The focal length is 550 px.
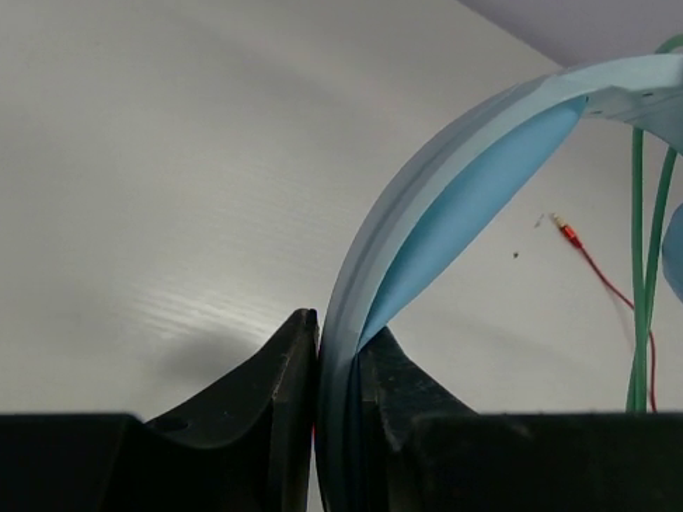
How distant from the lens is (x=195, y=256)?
12.16 inches

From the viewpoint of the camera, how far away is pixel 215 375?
29.4cm

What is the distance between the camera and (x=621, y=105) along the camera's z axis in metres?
0.122

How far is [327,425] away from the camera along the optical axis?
0.114 m

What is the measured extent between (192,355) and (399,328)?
13.4 centimetres

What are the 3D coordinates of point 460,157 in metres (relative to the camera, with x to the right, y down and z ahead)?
(0.024, -0.020, 0.111)

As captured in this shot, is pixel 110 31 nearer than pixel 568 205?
Yes

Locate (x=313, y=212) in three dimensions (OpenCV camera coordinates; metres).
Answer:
(-0.018, -0.028, 0.355)

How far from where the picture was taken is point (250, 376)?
0.319ft

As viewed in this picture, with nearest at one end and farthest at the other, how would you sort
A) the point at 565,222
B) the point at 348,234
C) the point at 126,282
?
the point at 126,282
the point at 348,234
the point at 565,222

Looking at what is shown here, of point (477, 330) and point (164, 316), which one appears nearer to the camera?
point (164, 316)

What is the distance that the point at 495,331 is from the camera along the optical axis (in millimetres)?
396

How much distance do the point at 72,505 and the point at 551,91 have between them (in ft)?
0.363

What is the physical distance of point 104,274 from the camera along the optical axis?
11.17 inches

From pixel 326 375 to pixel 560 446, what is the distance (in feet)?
0.282

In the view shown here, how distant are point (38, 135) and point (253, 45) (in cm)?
15.1

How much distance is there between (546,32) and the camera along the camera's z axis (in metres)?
0.517
